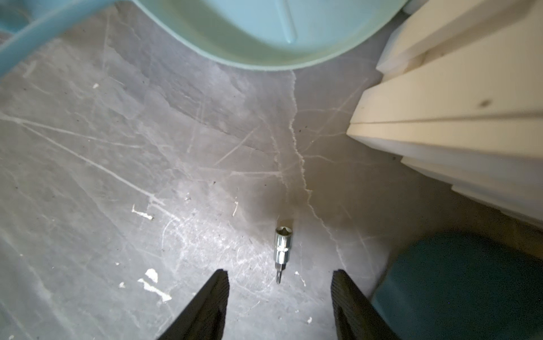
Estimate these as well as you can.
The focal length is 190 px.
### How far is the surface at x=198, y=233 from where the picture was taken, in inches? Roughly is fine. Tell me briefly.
The depth of the surface at x=198, y=233 is 5 inches.

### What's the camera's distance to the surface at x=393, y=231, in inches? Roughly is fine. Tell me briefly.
The surface at x=393, y=231 has a depth from the camera of 5 inches.

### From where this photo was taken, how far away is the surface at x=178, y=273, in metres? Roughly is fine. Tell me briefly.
Relative to the camera, the surface at x=178, y=273 sits at a depth of 0.13 metres.

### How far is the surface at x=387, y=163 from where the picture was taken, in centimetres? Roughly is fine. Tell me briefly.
The range from the camera to the surface at x=387, y=163 is 11 centimetres.

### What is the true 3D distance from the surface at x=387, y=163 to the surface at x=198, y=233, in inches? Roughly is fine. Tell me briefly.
Measured point to point, the surface at x=387, y=163 and the surface at x=198, y=233 are 5 inches apart.

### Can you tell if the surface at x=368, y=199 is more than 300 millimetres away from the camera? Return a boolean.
False

